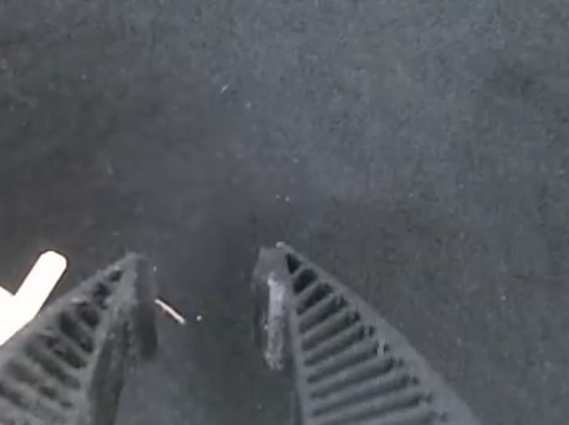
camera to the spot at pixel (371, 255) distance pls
16.0cm
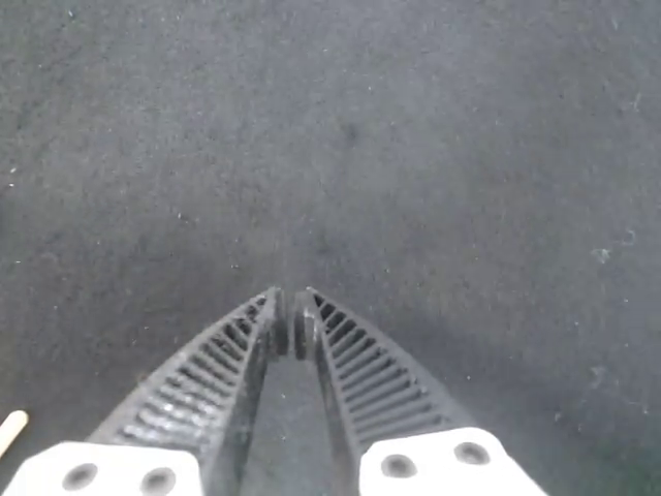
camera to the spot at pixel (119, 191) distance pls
17.5cm
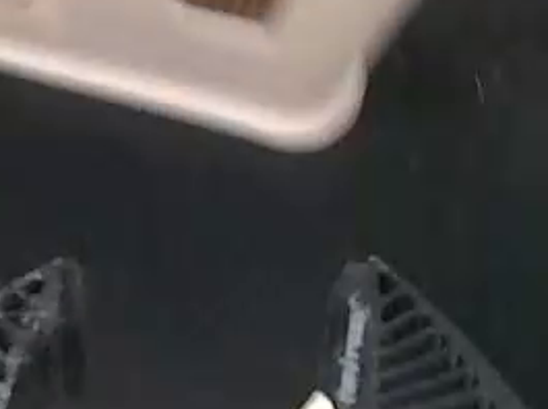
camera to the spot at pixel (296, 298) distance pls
23.8cm
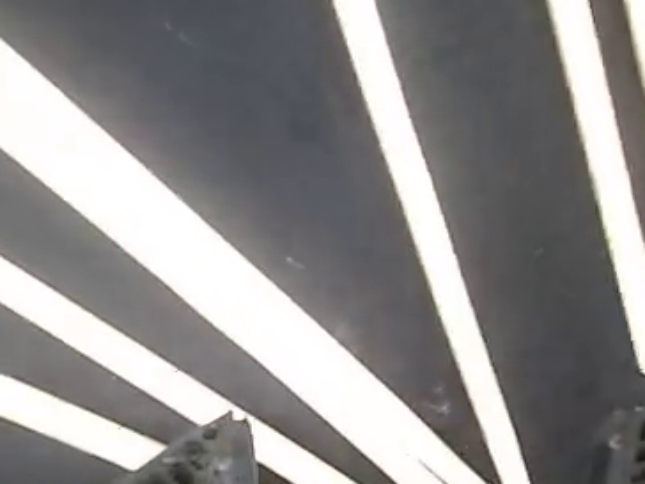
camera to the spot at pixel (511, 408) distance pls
14.7cm
